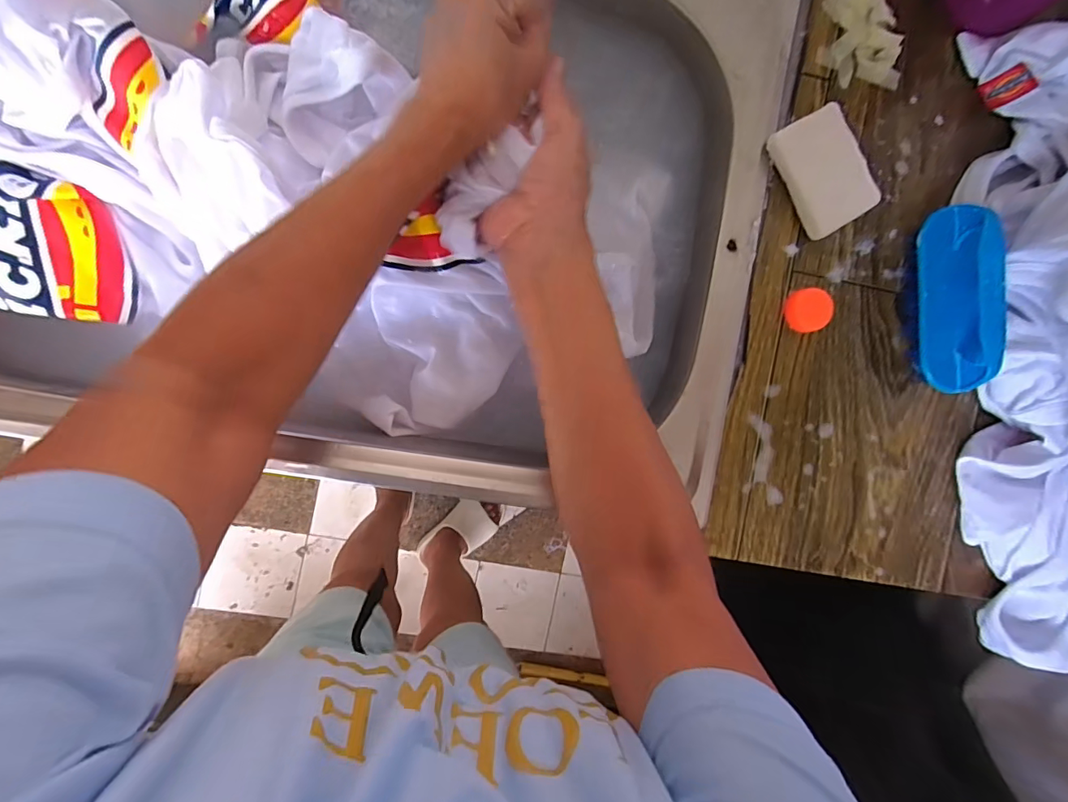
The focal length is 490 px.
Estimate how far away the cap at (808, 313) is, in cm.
35.3
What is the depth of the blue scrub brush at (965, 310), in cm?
34.7
